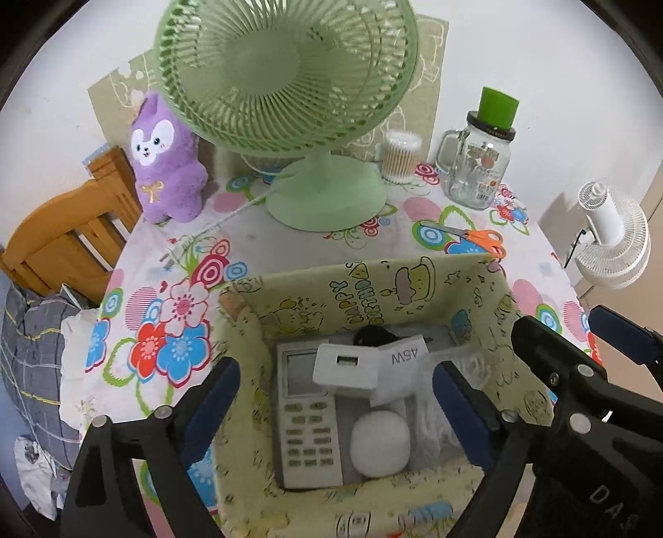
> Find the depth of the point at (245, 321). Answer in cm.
16.7
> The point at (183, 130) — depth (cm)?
25.5
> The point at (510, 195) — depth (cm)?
36.9
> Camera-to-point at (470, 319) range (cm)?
19.0
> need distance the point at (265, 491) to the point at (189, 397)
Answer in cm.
10.0
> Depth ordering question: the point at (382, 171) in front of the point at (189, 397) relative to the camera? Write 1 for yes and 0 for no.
0
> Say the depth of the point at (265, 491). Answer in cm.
12.0
